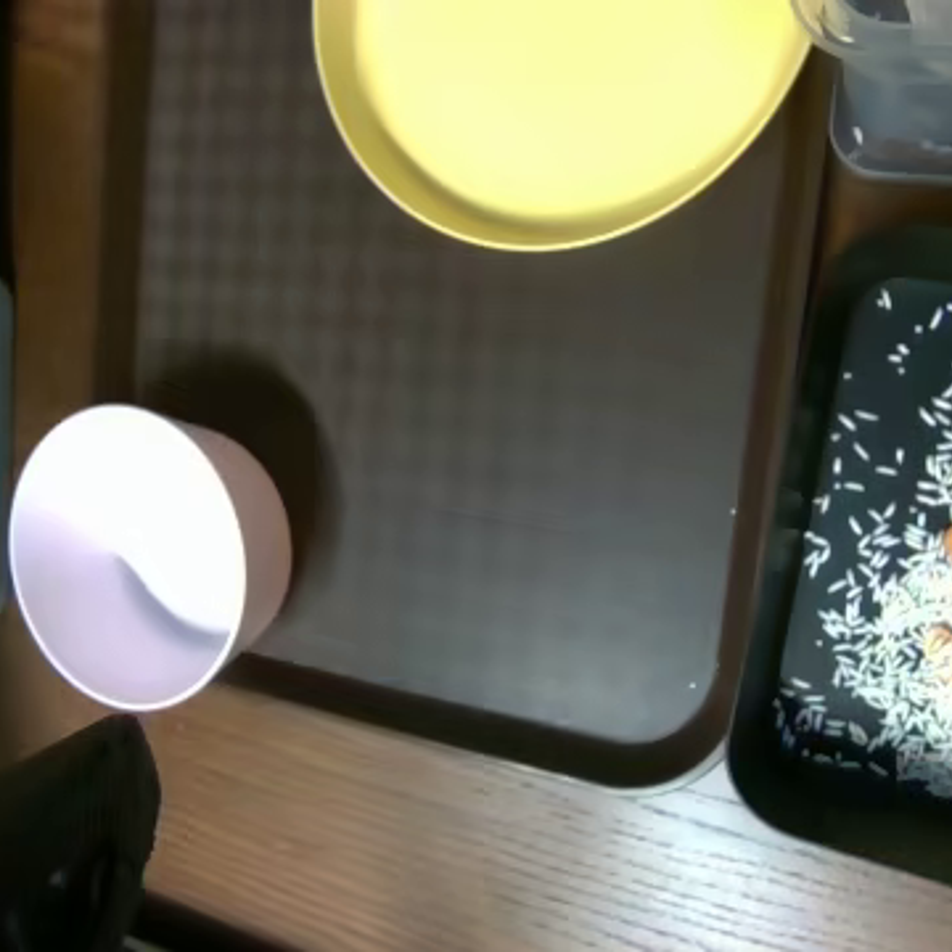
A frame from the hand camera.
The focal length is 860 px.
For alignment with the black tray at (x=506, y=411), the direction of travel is left.
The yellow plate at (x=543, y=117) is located 26.9 cm from the end effector's fingertips.
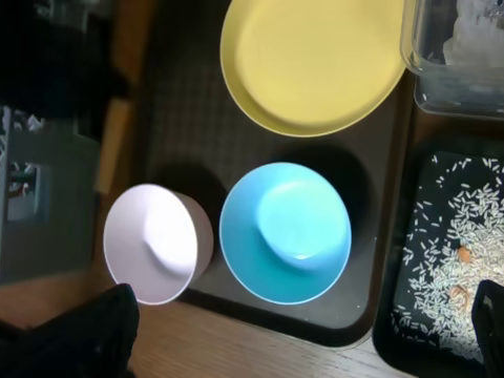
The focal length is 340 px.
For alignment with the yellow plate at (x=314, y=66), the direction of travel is right.
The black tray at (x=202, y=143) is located 30.5 cm from the end effector's fingertips.
